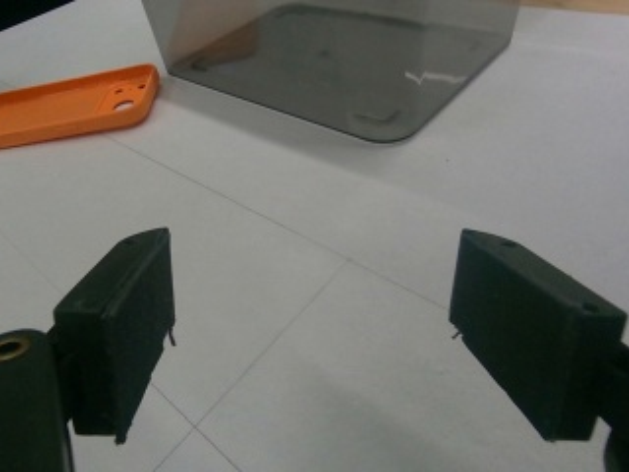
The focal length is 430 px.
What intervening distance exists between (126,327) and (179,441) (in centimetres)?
9.4

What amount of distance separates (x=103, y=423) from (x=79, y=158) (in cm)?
25.2

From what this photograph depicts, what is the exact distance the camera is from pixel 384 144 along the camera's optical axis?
0.816 ft

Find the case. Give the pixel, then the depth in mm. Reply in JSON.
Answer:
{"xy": [56, 107], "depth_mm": 323}

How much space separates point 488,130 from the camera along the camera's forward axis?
250 millimetres

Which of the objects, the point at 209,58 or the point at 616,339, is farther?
the point at 209,58

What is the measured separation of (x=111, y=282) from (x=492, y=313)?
0.07m

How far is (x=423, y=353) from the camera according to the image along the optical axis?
16.1 centimetres

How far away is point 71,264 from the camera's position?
0.21 m

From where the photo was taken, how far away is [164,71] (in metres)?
0.35

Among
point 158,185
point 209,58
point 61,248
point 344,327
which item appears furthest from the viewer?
point 209,58

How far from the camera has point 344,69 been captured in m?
0.23

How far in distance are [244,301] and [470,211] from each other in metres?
0.11

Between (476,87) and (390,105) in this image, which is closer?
(390,105)

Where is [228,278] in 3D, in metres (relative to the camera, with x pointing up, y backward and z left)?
(-0.019, -0.192, 0.039)

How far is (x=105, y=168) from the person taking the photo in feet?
0.85

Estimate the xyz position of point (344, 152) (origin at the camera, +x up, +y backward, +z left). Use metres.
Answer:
(0.048, -0.248, -0.017)

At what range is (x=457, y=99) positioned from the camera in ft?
0.90
